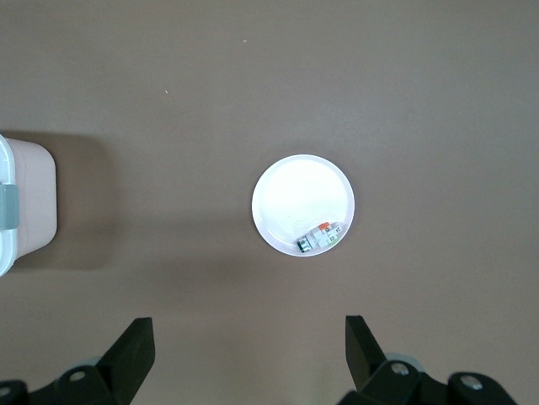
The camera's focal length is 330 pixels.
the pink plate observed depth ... 59.7 cm
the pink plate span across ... 18.6 cm
